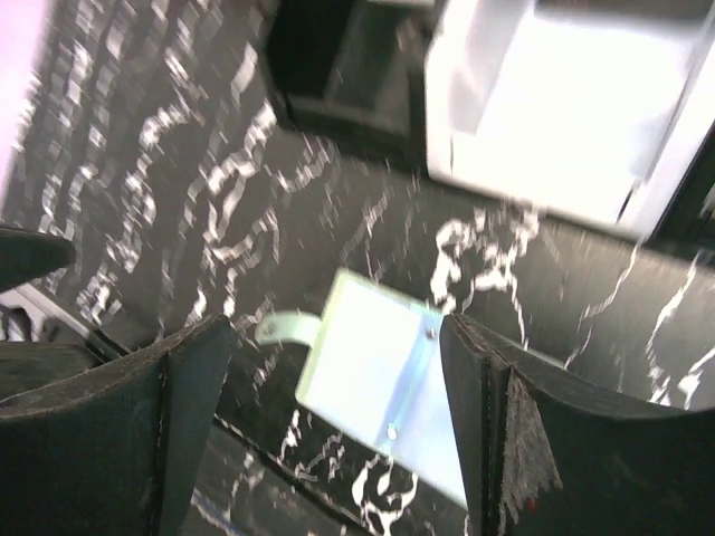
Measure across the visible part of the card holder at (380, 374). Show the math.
True size ~ 10.6 cm
Opposite edges: (349, 435), (429, 307)
Size in the image = sqrt((429 - 349)**2 + (435 - 307)**2) = 151 px
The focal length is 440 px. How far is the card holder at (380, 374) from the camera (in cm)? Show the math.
Distance = focal length * true size / size in the image = 440 * 10.6 / 151 = 30.9 cm
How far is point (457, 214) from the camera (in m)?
0.28
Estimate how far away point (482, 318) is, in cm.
27.2
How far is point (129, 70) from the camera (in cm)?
45.0
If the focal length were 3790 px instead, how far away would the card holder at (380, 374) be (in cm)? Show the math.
Distance = focal length * true size / size in the image = 3790 * 10.6 / 151 = 266.1 cm
